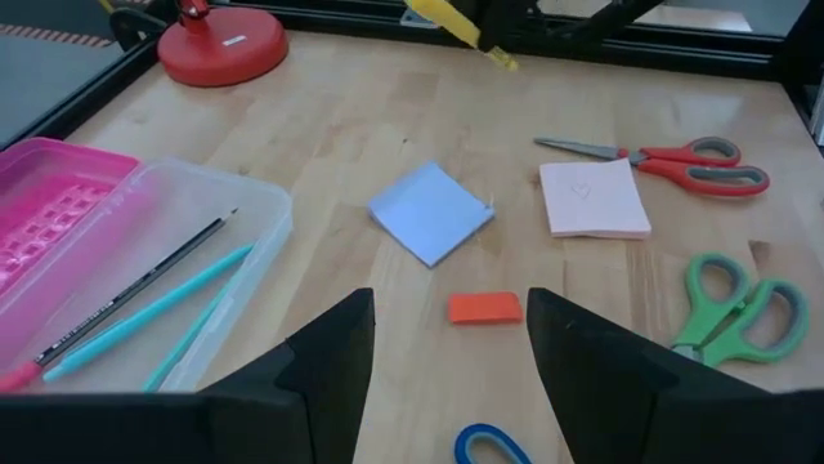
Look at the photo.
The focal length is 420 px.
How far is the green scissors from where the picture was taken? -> 262 millimeters
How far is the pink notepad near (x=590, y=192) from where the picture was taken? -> 342 millimeters
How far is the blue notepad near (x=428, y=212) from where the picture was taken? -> 340 millimeters
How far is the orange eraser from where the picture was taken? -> 284 millimeters
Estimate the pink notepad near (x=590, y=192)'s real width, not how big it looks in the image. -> 74 millimeters
